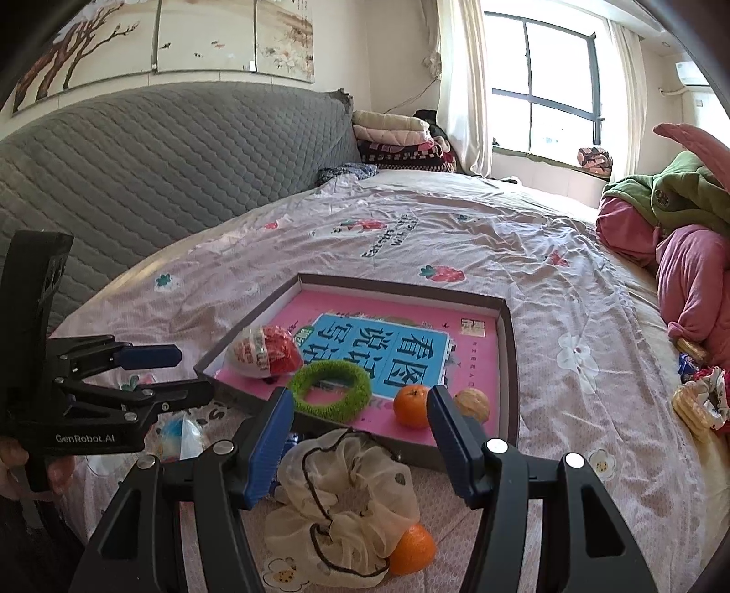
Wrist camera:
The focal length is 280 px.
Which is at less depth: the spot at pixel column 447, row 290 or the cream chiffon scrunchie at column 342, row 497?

The cream chiffon scrunchie at column 342, row 497

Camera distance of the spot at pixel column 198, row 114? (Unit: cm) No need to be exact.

64 centimetres

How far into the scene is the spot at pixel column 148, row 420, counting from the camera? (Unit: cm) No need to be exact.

11 centimetres

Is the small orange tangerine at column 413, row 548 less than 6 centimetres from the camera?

No

